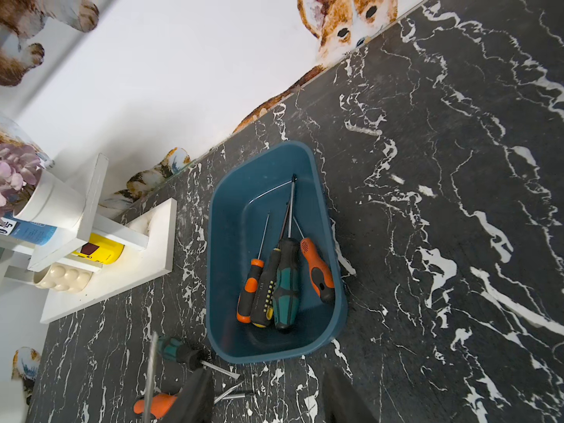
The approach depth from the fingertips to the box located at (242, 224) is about 31.7 cm.
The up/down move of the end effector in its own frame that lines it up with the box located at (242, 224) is 8.5 cm down.
